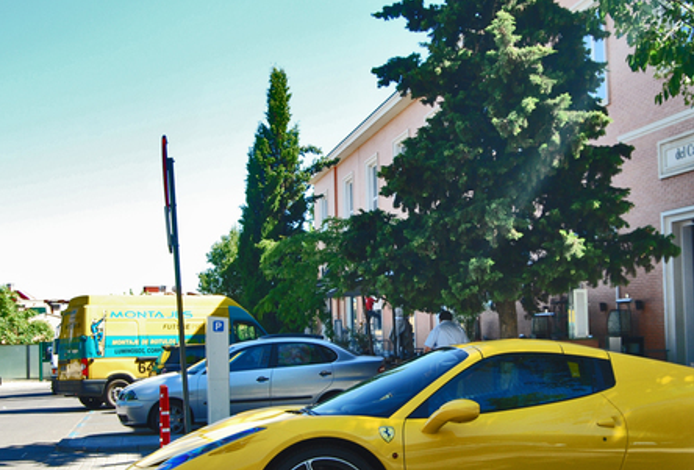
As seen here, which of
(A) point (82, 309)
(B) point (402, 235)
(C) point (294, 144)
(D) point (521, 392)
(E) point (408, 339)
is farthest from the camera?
(C) point (294, 144)

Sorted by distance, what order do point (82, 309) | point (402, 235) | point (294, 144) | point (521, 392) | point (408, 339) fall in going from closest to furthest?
1. point (521, 392)
2. point (402, 235)
3. point (82, 309)
4. point (408, 339)
5. point (294, 144)

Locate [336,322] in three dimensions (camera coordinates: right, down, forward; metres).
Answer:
(-0.43, 3.77, 35.89)

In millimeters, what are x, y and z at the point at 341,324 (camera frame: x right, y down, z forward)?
(-220, 3694, 34539)

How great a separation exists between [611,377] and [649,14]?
17.2 feet

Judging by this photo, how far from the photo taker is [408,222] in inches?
499

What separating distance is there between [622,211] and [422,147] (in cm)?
319

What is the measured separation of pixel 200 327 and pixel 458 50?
10872 millimetres

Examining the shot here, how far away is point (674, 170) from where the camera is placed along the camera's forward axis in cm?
1673

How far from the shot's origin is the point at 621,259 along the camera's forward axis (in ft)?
40.6

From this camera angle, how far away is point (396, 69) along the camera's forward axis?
13228mm

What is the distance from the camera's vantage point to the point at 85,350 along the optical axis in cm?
1938

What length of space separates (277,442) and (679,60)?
201 inches

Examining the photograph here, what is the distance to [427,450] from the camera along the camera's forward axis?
189 inches

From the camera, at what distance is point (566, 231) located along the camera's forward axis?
478 inches

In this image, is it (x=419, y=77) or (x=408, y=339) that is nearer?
(x=419, y=77)

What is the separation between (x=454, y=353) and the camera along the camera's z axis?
5493 millimetres

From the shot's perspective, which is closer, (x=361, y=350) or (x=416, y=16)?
(x=416, y=16)

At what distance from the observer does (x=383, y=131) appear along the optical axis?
111ft

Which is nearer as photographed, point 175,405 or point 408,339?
point 175,405

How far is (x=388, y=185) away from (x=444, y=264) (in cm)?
155

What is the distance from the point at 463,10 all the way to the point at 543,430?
30.3 ft

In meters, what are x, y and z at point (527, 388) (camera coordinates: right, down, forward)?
(1.13, 0.96, 5.18)
